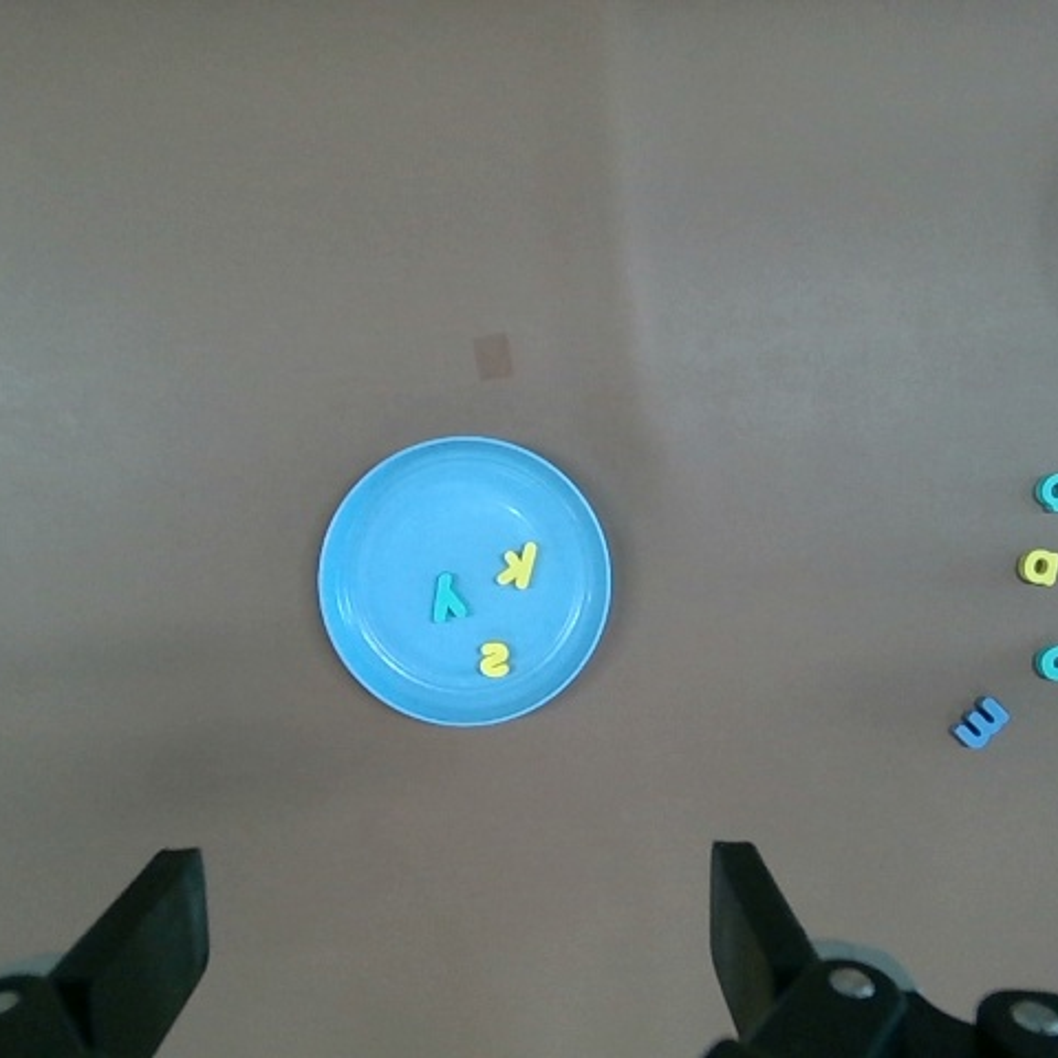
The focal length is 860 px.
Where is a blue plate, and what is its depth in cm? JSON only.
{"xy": [461, 622], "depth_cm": 60.1}
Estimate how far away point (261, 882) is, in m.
0.615
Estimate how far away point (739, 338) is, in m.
0.597
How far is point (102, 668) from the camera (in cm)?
60.1
